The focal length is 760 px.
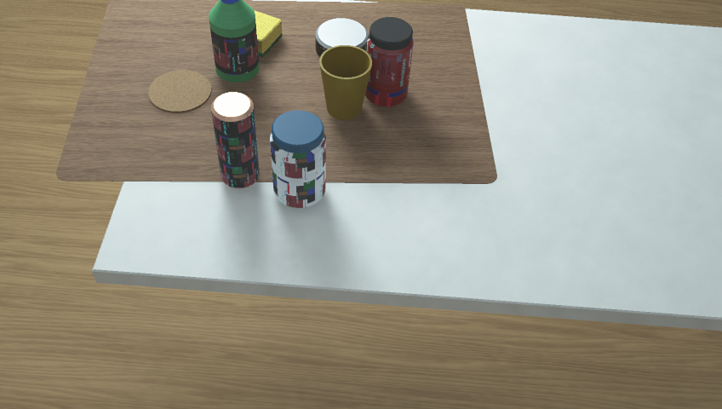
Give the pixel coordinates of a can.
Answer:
[340,35]

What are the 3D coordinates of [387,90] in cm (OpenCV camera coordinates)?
(4.0, -16.8, 113.1)

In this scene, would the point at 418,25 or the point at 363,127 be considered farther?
the point at 418,25

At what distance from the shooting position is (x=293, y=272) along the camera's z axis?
0.961m

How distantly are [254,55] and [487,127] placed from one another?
0.370 metres

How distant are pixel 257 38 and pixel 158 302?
72.3 centimetres

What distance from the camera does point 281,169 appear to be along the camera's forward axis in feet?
3.185

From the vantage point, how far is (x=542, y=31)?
1303mm

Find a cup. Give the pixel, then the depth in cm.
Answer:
(345,89), 108.3 cm

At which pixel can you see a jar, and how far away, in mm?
[298, 158], 947 mm

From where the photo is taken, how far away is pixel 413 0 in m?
2.429

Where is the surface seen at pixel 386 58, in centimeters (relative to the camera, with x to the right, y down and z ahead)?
(3.7, -20.8, 108.5)

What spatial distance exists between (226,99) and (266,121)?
171 mm

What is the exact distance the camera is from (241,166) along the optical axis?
1.008 m

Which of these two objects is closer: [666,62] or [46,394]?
[666,62]

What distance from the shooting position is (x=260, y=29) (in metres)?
1.218

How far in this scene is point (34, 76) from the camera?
2124mm

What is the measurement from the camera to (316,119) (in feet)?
3.164

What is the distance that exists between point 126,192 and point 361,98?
1.172 ft

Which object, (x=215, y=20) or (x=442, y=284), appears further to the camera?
(x=215, y=20)
